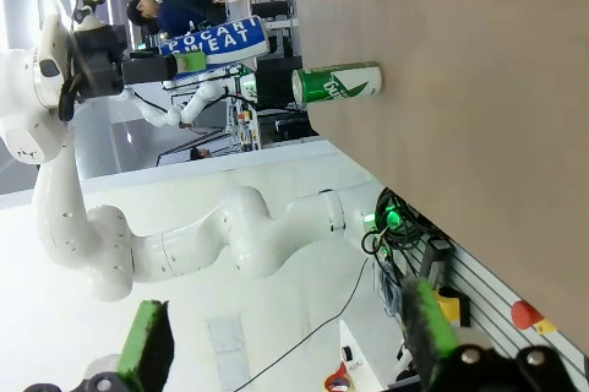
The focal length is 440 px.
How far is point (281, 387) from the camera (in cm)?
234.7
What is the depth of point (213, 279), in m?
2.084
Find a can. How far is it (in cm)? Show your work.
Pixel: (349, 81)
Opposite edges: (292, 87), (381, 76)
Apparent size = sqrt((381 - 292)^2 + (87 - 76)^2) = 90 px
Actual size: about 13.7 cm
Depth = focal length * actual size / apparent size = 440 * 13.7 / 90 = 67.0 cm
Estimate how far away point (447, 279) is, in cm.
82.8
